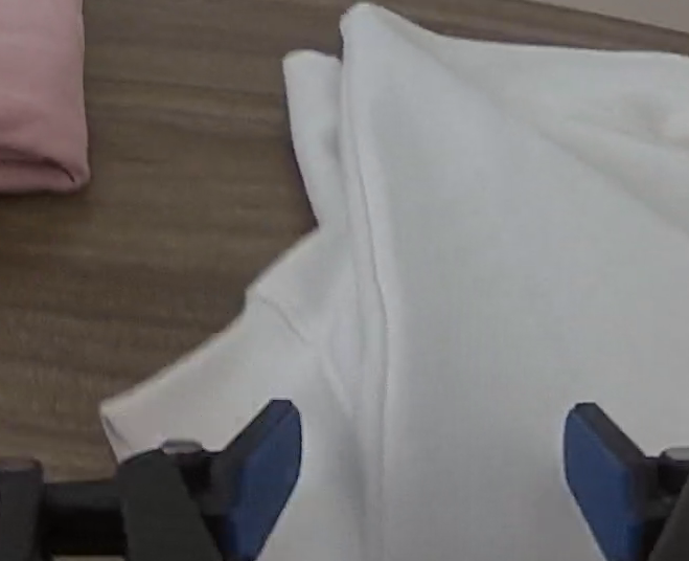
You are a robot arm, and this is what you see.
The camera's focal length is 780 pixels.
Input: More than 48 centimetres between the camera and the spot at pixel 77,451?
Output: nope
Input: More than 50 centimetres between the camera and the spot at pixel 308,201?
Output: nope
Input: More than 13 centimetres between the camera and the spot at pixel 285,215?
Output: yep
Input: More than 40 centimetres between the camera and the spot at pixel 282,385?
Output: nope
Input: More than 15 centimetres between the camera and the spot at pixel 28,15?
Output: yep
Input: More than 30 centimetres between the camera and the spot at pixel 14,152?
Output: nope
